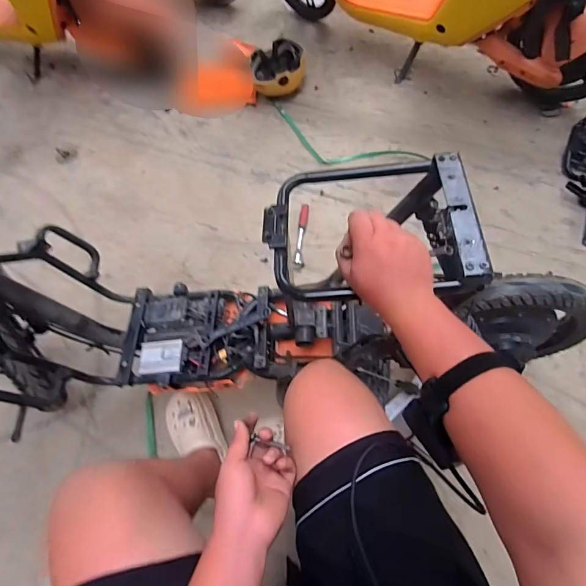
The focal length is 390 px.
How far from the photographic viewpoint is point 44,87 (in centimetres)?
180.6

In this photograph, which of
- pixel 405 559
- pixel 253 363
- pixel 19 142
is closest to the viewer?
pixel 405 559

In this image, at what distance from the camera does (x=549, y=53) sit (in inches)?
48.75

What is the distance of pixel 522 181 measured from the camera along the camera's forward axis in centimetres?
132.0

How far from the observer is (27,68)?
187.8cm

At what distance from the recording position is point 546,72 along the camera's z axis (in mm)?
1278

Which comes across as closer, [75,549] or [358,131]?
[75,549]

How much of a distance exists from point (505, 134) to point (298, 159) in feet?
2.602

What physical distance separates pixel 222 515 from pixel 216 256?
3.142ft

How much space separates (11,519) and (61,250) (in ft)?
2.214

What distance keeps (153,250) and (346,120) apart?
34.62 inches

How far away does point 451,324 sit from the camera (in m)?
0.397

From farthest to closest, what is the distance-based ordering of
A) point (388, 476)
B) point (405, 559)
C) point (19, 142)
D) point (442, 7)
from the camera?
1. point (19, 142)
2. point (442, 7)
3. point (388, 476)
4. point (405, 559)

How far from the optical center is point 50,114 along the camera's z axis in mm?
1693

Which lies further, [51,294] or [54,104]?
[54,104]

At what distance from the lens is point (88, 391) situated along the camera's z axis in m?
1.100

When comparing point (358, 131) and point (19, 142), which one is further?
point (19, 142)

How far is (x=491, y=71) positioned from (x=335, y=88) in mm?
647

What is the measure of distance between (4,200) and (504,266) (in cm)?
175.8

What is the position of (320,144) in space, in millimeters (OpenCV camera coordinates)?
(105, -570, 1473)

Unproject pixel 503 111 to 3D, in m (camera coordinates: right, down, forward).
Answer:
(0.829, -0.715, 1.490)

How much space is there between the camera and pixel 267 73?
1620mm

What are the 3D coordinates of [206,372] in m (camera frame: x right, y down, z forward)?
(-0.180, 0.164, 0.828)
